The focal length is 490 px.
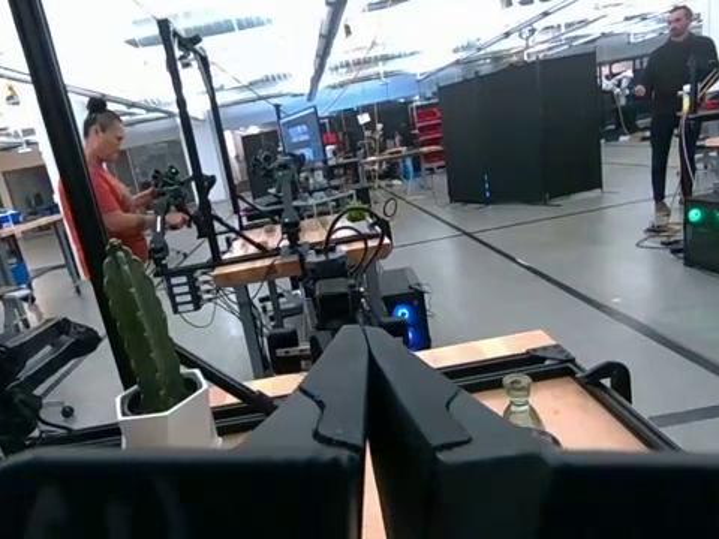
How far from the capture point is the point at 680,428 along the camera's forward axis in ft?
6.390

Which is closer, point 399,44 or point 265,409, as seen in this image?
point 265,409

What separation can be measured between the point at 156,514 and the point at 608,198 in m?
6.121

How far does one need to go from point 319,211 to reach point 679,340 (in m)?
1.971

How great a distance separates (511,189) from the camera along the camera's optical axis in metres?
5.580

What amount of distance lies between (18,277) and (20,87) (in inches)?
80.64

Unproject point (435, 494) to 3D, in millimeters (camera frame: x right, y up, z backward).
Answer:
(9, -28, -62)

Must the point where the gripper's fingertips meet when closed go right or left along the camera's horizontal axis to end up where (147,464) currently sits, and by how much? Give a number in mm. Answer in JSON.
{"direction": "left", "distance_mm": 17}

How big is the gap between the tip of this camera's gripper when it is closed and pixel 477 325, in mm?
3045

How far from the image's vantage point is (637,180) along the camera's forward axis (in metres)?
5.854

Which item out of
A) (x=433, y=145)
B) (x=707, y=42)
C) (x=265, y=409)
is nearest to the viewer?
(x=265, y=409)

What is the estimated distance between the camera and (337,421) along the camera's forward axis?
0.065 m

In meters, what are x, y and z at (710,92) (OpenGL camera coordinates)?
(2.654, 1.347, -3.873)

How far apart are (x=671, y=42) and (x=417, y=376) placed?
4.769 m

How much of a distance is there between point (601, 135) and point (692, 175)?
1.977 metres

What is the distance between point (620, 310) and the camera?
2.963 meters

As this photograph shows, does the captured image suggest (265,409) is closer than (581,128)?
Yes

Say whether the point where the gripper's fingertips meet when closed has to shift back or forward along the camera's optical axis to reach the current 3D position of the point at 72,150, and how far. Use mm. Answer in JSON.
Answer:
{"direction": "forward", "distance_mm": 582}

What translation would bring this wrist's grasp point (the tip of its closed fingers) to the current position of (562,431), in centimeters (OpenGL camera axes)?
(28.3, -21.2, -60.1)

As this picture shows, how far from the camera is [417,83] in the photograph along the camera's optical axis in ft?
18.288

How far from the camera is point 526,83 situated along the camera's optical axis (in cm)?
511.7

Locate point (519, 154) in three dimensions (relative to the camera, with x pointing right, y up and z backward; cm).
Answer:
(171.2, 124.2, -540.3)

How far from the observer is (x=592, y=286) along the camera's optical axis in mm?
3353

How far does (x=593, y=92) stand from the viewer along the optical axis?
5.259m

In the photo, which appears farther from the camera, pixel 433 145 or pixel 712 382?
pixel 433 145

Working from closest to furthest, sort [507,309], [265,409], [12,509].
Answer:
[12,509] < [265,409] < [507,309]

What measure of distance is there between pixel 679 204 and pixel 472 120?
225.6 centimetres
